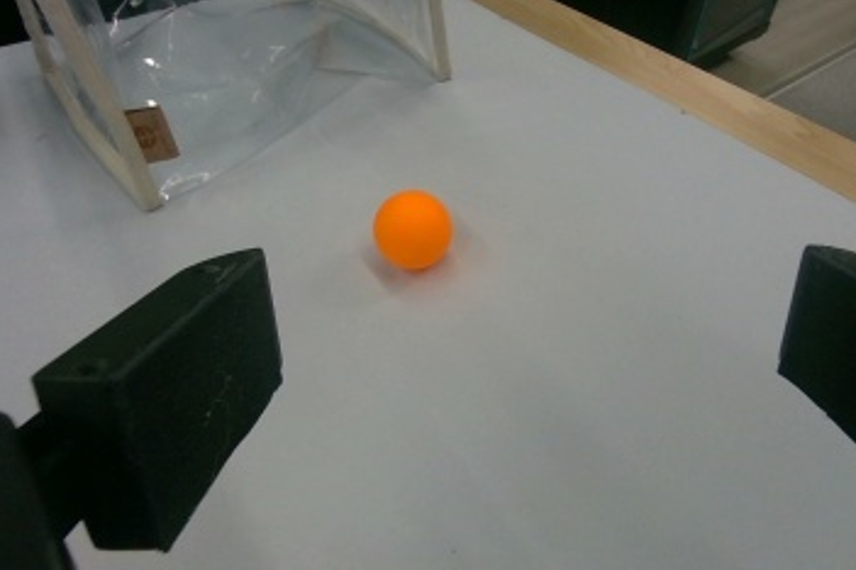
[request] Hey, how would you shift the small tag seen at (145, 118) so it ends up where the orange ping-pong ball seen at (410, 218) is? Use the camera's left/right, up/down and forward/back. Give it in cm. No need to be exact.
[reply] right 15, down 6, back 2
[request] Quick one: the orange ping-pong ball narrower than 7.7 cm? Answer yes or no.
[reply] Yes
